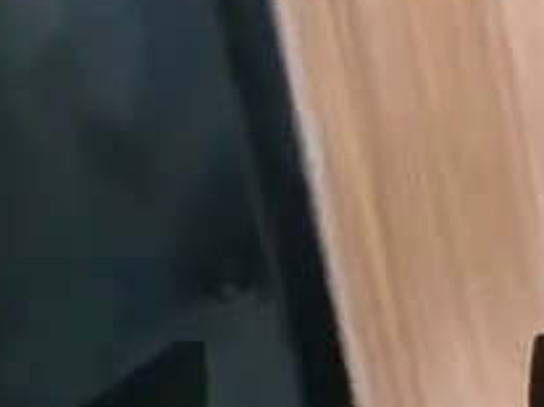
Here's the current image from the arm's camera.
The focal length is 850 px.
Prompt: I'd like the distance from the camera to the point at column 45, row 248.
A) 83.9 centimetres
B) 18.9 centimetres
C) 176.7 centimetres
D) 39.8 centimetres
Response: B

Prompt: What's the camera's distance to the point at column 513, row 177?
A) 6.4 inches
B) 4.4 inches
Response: A

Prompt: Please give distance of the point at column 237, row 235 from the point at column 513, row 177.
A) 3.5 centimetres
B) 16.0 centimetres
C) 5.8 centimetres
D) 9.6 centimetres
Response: C

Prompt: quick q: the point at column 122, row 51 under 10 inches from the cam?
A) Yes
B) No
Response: A

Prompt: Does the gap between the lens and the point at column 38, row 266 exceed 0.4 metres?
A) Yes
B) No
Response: B

